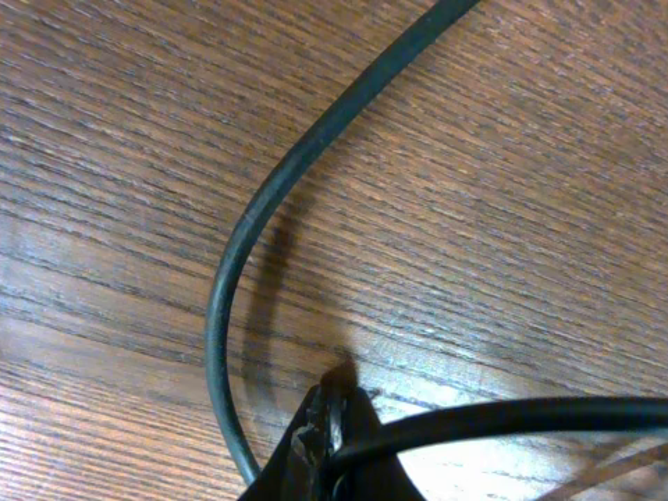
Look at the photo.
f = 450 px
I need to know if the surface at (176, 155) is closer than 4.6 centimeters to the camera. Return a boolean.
false
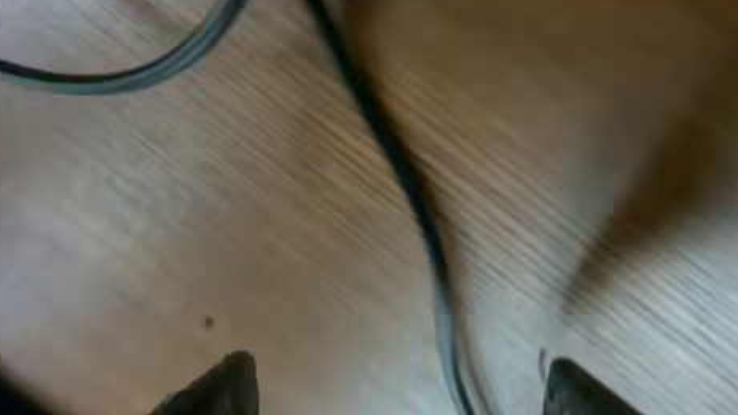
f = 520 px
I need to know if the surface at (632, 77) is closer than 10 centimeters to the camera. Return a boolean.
true
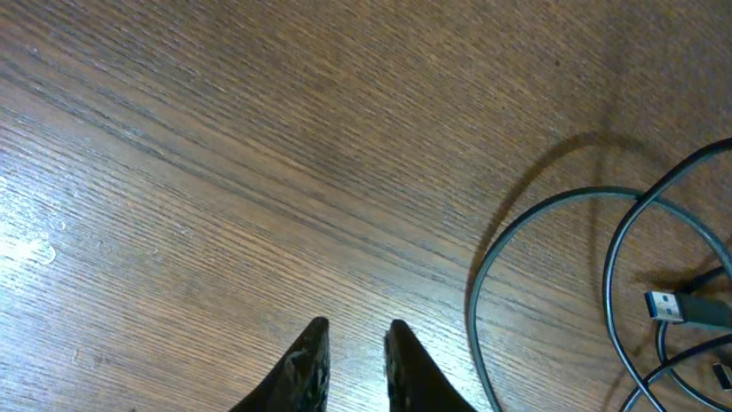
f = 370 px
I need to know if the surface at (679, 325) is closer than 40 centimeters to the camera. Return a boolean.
true
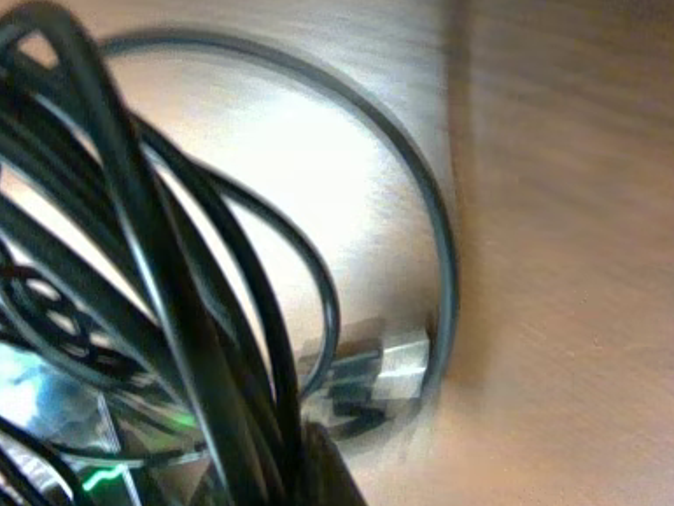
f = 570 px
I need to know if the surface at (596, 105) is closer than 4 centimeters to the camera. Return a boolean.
false
